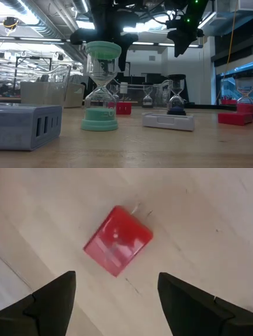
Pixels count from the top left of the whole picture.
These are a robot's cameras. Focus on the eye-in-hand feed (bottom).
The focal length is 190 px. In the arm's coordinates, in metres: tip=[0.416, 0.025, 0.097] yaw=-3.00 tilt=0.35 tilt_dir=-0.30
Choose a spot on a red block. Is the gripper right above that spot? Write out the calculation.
Red block: at (117, 248)
Where the gripper would land: (134, 252)
Offset right in the picture ≈ -0.016 m
Offset up in the picture ≈ 0.003 m
Picture right, in the arm's axes = (cos(yaw), sin(yaw)) = (cos(-3.00), sin(-3.00)) = (-0.990, -0.141)
Picture up, in the arm's axes = (-sin(yaw), cos(yaw)) = (0.141, -0.990)
Move = offset right * picture right + offset up * picture up = -0.016 * (-0.990, -0.141) + 0.003 * (0.141, -0.990) = (0.016, -0.001) m
New position = tip + move = (0.416, 0.025) + (0.016, -0.001) = (0.432, 0.024) m
Distance to move = sqrt(0.016^2 + (-0.001)^2) = 0.016 m
Lined up (within 0.02 m)? 0.016 < 0.02, so yes
